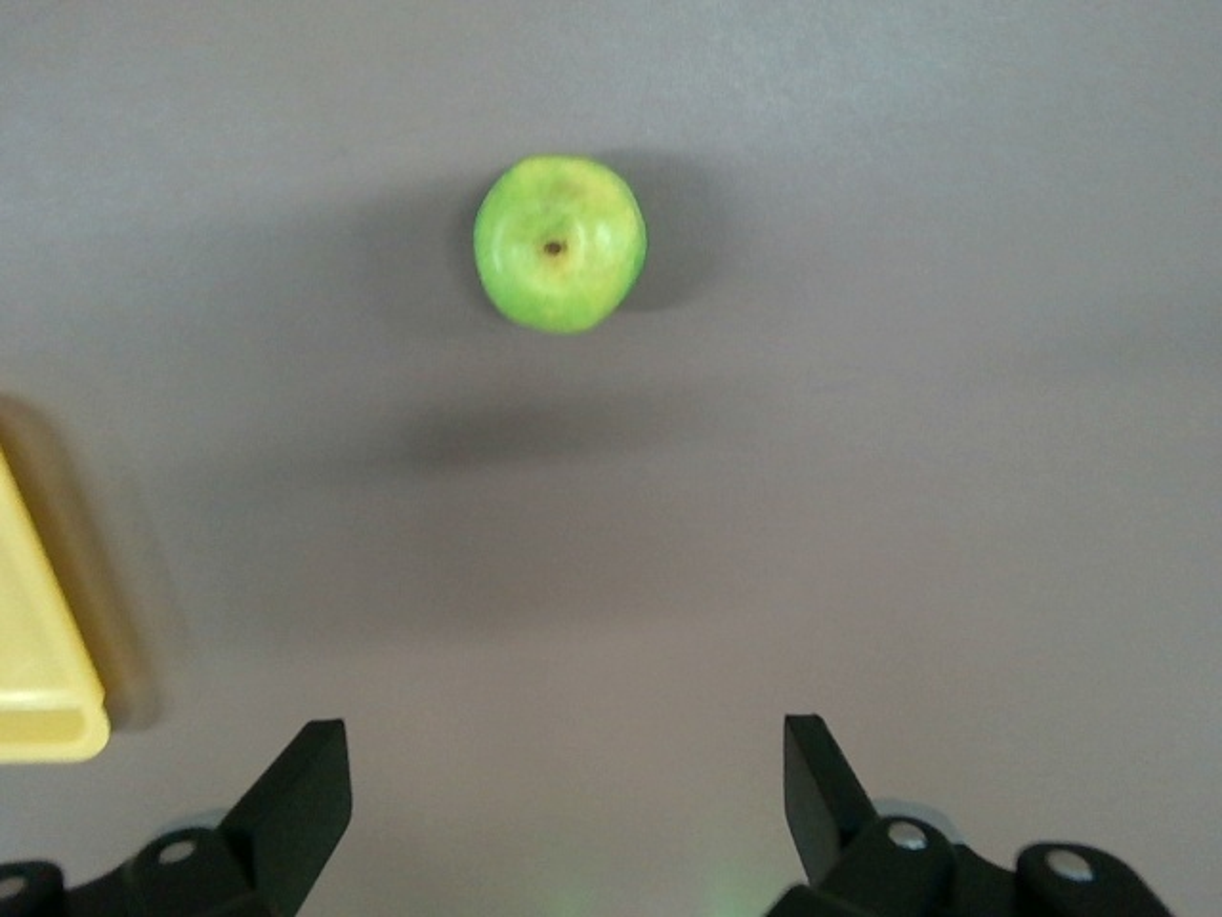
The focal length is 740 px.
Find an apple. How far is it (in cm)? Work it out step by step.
Location: (562, 243)
Edges: (560, 155), (560, 333)
Span in the image = 333 - 155 = 178 px
Real span ≈ 7.7 cm
Distance from the camera = focal length · real span / span in the image = 740 · 7.7 / 178 = 32.0 cm
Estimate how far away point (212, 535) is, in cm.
47.1
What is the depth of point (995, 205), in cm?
36.5
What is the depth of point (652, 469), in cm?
43.5
